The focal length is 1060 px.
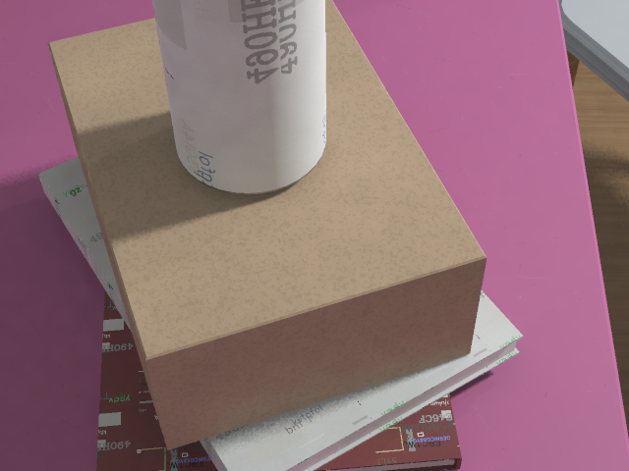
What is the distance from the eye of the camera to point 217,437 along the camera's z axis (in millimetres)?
458

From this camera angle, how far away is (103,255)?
0.524m

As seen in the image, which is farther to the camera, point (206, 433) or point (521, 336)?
point (521, 336)

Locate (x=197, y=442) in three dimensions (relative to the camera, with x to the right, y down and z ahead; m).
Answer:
(-0.052, 0.092, 0.473)

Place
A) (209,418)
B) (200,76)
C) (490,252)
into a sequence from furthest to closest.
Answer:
1. (490,252)
2. (209,418)
3. (200,76)

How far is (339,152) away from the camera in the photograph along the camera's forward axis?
46.7 centimetres

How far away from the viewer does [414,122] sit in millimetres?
617

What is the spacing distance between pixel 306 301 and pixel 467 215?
18.1 cm

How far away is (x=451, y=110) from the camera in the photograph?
2.043 ft

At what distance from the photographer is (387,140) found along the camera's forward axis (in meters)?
0.472

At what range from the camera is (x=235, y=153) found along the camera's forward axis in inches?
16.84

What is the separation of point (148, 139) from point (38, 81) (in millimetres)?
200

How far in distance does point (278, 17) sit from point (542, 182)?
252 millimetres

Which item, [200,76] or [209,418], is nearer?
[200,76]

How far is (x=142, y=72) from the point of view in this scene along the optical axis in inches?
19.82

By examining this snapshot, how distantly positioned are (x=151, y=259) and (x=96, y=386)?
104mm

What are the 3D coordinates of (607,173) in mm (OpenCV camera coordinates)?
(394, -84, 1424)

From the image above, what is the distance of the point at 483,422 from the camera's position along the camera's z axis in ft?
1.604

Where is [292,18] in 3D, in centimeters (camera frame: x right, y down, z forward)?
(-0.8, -7.9, 38.4)

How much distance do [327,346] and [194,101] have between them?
0.114 meters

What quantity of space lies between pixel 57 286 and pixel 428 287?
8.30 inches

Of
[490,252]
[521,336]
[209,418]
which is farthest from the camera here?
[490,252]

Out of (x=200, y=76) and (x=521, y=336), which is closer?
(x=200, y=76)
